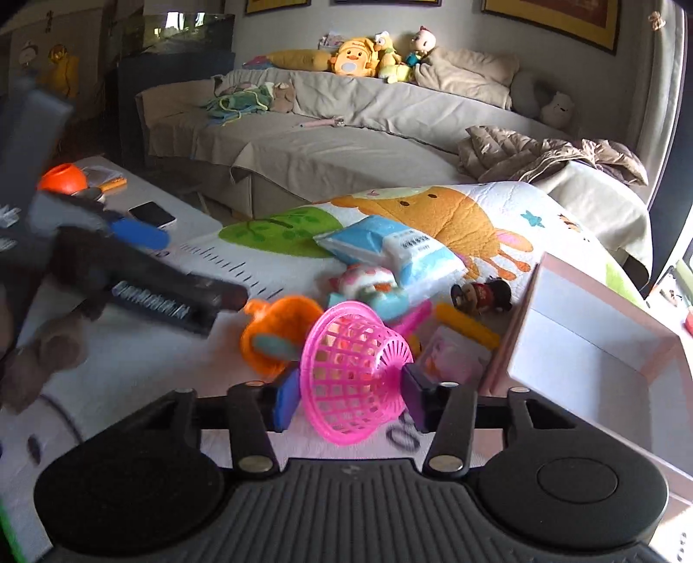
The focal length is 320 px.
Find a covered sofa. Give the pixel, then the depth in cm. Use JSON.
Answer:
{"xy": [347, 143], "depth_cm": 110.2}

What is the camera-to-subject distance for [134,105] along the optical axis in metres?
1.529

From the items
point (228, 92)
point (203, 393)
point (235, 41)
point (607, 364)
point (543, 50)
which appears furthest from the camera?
point (235, 41)

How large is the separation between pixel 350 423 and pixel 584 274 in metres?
0.286

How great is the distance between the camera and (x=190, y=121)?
1.380 m

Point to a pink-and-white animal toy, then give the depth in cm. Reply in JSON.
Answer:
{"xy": [368, 282], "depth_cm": 25.6}

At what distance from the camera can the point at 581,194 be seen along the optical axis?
23.32 inches

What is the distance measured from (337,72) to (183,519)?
188.3cm

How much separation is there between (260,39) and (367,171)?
1.848 meters

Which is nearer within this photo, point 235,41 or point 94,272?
point 94,272

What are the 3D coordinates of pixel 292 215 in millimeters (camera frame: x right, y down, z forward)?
(-71, -95, 393)

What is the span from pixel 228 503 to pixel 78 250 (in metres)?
0.110

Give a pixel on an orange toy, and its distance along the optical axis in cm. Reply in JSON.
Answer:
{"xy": [277, 334], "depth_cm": 20.8}

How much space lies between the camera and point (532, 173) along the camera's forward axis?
0.661 metres

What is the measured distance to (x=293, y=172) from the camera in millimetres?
1069

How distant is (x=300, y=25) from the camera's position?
1.573 m

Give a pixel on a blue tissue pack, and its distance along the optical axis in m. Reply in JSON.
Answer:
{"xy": [390, 251], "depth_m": 0.285}

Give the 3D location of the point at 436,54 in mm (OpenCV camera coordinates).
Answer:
(417, -1134, 1202)

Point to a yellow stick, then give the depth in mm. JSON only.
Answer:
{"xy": [466, 327], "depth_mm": 252}

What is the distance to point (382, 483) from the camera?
0.051 metres

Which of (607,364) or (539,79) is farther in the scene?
(539,79)

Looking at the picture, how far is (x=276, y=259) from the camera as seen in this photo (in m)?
0.313

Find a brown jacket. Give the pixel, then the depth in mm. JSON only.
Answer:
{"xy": [555, 156], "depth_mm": 644}
